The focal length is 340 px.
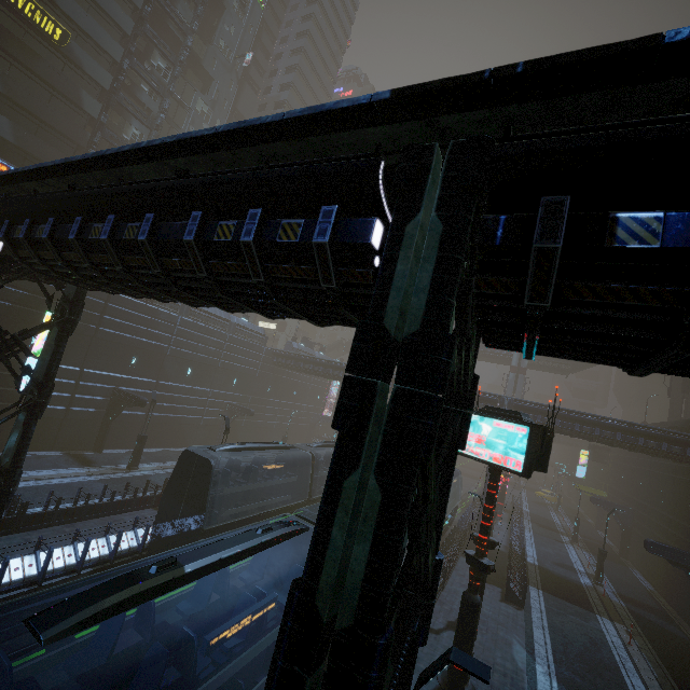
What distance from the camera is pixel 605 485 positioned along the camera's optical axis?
46.8 m

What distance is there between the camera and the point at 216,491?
1523 centimetres

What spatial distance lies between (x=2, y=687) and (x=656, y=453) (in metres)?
34.8

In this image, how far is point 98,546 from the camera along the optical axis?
13836 millimetres

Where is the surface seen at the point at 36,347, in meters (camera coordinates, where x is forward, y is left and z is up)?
(13.15, 11.77, -0.10)

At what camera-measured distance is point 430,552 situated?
4.88 meters

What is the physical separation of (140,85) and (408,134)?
46.8 m

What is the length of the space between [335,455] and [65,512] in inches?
726

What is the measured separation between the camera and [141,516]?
59.6ft

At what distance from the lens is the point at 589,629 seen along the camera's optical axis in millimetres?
18469

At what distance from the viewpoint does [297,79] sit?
5038 centimetres

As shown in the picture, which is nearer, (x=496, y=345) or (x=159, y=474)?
(x=496, y=345)

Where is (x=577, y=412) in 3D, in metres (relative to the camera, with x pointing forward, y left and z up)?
(28.28, -19.05, -5.52)

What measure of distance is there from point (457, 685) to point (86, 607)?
1051 centimetres

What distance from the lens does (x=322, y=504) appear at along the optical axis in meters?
3.79

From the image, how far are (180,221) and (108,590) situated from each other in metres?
6.30

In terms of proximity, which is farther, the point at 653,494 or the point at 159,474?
the point at 653,494

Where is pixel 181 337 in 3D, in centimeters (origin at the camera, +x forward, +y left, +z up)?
(3159, 1496, 64)

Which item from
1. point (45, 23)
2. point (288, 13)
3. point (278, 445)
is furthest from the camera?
point (288, 13)

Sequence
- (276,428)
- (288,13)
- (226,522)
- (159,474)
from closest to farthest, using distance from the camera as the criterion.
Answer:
(226,522), (159,474), (276,428), (288,13)

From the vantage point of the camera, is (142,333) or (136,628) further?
(142,333)

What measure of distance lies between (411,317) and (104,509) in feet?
66.6

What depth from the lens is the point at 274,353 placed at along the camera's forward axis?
42.3m
